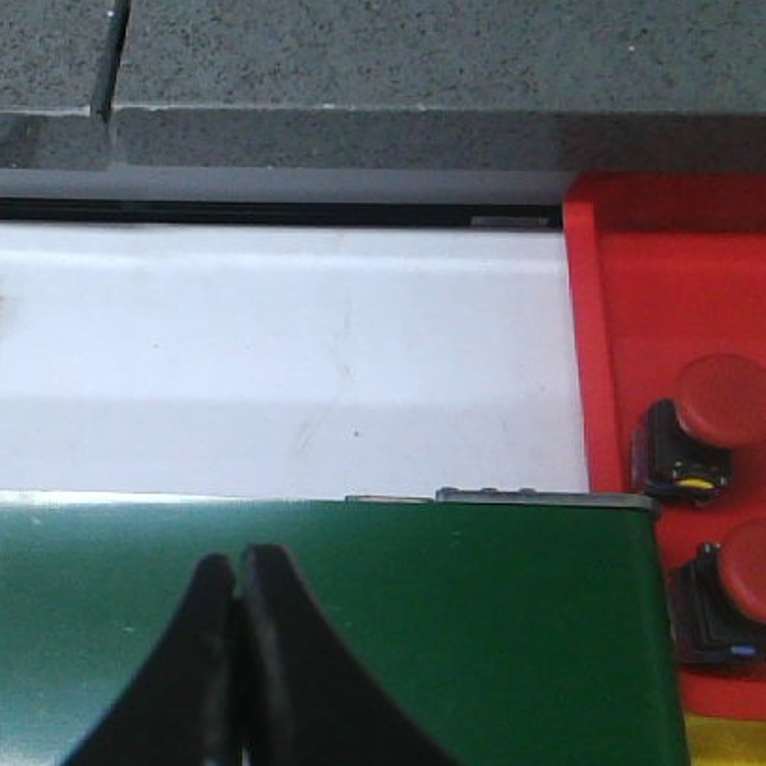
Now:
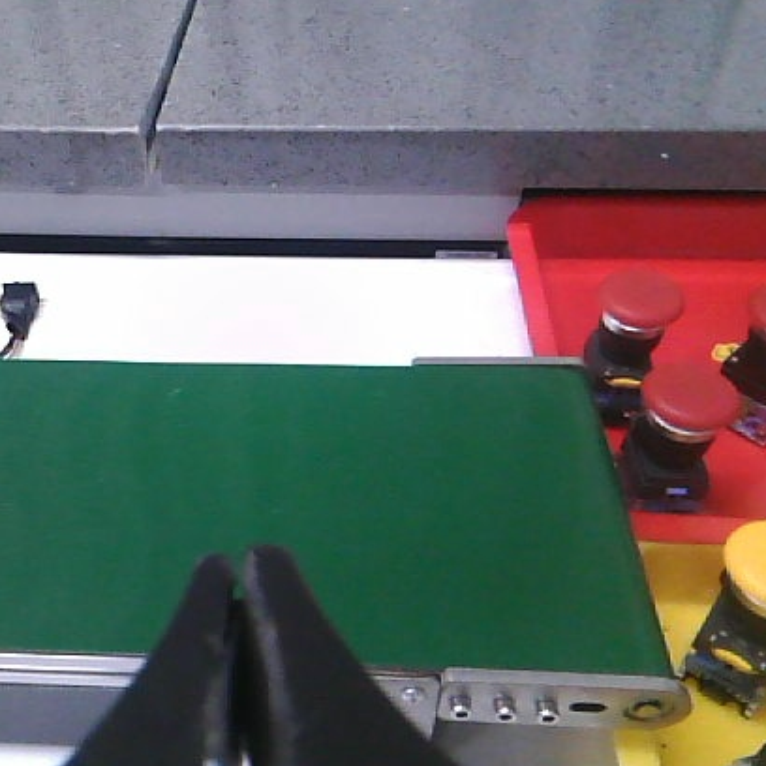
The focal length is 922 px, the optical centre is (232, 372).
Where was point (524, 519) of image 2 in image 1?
[563, 759]
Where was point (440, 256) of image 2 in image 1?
[476, 224]
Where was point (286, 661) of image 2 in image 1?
on the gripper
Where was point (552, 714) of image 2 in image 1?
out of view
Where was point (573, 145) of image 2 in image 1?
[661, 129]
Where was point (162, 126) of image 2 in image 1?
[120, 105]
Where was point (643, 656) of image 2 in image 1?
out of view
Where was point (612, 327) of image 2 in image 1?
[687, 431]
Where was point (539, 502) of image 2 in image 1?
[583, 732]
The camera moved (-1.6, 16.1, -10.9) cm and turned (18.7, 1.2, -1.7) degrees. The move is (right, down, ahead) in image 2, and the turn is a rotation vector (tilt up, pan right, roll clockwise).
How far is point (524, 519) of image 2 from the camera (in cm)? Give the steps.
Same point in image 1: (563, 759)
Lens distortion: small
Corrected for the turn = (563, 759) rotated by (-18.7, -1.2, 1.7) degrees = (596, 1194)
Disparity in y = 1194 - 519 = 675 px
Pixels from centre = 1194 - 372 = 822 px
Depth = (focal length × move down - pixels from centre × move ahead) / disparity = (922 × 16.1 - 822 × (-10.9)) / 675 = (14844.2 - (-8959.8)) / 675 = 23804 / 675 = 35.3 cm
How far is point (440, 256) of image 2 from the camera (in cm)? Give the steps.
Same point in image 1: (476, 224)
Lens distortion: small
Corrected for the turn = (476, 224) rotated by (-18.7, -1.2, 1.7) degrees = (456, 535)
Disparity in y = 535 - 256 = 279 px
Pixels from centre = 535 - 372 = 163 px
Depth = (focal length × move down - pixels from centre × move ahead) / disparity = (922 × 16.1 - 163 × (-10.9)) / 279 = (14844.2 - (-1776.7)) / 279 = 16620.9 / 279 = 59.6 cm
